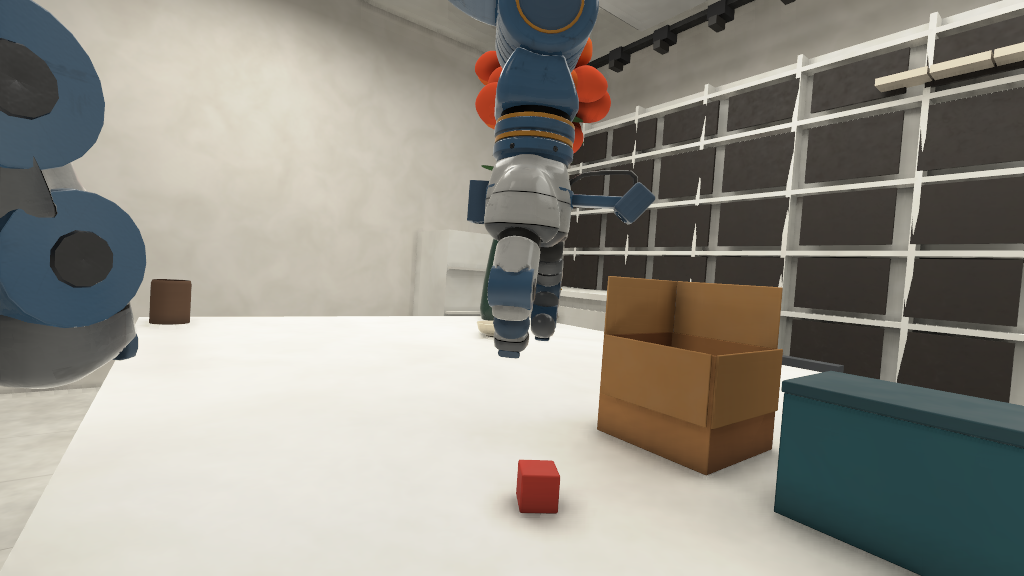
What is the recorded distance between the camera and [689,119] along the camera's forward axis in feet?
11.722

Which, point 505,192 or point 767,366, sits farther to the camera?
point 767,366

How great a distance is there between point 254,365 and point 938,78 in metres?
3.406

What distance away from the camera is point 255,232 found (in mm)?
3679

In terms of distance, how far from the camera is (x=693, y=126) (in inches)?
139.48

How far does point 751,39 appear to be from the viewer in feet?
12.046

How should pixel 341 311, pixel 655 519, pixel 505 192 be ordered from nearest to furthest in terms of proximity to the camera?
pixel 505 192 → pixel 655 519 → pixel 341 311

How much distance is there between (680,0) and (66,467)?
4171 mm

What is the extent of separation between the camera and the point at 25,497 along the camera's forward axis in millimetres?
1741

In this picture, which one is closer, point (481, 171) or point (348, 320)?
point (348, 320)

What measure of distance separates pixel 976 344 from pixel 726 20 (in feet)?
8.159

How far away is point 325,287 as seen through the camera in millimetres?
4034

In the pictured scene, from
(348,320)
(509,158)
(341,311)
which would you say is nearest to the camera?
(509,158)

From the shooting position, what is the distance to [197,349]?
1.020 metres

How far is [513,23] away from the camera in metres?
0.299

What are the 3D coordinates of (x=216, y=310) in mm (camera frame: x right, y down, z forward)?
(-2334, 178, 3553)

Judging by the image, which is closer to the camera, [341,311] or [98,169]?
[98,169]

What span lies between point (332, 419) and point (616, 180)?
12.808 feet

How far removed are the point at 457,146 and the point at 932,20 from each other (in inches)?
144.23

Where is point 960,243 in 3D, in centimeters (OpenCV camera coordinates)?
(230.8, -22.9, 231.5)

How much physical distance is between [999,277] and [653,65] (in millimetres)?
3243

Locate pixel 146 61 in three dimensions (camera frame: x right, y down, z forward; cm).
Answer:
(-260.4, -161.4, 320.5)

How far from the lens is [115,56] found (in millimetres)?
3106
